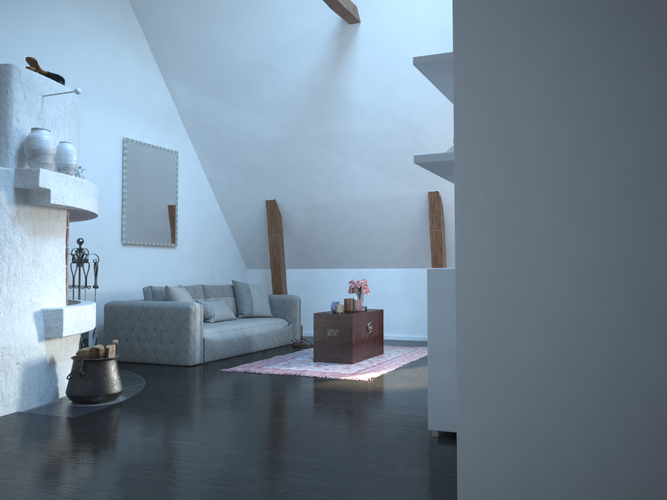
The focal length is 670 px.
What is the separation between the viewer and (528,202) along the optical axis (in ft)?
4.47

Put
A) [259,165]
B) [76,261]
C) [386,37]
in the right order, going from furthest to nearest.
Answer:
[259,165] > [386,37] > [76,261]

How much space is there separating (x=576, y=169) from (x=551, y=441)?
0.53 m

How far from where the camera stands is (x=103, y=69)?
23.6 feet

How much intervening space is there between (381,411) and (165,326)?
2926mm

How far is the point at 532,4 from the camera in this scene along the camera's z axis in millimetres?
1358

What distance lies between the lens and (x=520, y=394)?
1385mm

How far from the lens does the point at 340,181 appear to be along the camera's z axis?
8284mm

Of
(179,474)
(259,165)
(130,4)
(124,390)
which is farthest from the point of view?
(259,165)

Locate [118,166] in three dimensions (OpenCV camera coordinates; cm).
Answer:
(-238, -93, 738)

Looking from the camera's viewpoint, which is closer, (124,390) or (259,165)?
(124,390)

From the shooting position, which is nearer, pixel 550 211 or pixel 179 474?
pixel 550 211

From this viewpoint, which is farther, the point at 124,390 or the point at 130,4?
the point at 130,4

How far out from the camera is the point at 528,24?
1368mm

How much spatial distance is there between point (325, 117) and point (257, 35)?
3.88 ft

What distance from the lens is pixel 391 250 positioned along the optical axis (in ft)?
28.7

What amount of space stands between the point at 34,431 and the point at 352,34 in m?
4.97

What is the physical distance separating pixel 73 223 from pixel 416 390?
3.90 meters

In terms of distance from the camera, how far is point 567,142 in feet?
4.12

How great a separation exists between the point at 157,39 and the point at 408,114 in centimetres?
308

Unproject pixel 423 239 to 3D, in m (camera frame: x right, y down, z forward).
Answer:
(1.15, -0.13, 8.46)

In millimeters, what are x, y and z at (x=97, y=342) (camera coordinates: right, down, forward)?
(-2488, 982, 7049)

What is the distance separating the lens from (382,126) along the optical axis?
7591 mm
